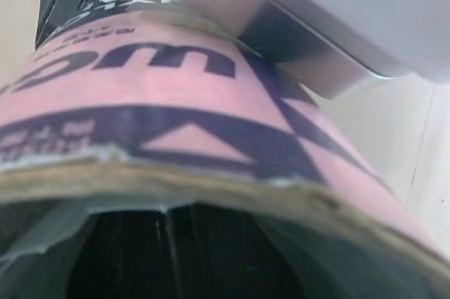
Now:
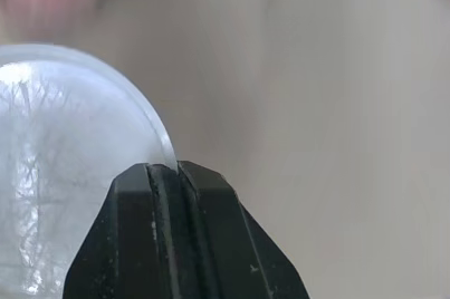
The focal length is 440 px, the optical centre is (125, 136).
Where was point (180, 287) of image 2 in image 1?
on the gripper
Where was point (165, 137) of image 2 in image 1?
moved
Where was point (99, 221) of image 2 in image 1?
on the gripper
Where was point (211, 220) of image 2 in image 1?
on the gripper
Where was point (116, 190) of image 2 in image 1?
on the gripper
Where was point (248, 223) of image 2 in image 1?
on the gripper
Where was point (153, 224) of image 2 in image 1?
on the gripper
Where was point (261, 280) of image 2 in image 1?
on the gripper
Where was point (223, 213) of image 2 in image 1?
on the gripper
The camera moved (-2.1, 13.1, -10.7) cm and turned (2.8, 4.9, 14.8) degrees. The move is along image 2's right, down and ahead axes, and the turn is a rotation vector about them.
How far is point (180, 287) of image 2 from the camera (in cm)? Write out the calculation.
Match in image 1: it moves with the camera, so can't triangulate
Depth ≈ 6.0 cm
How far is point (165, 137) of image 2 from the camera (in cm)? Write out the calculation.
Match in image 1: it moved, so can't triangulate
Depth ≈ 10.8 cm
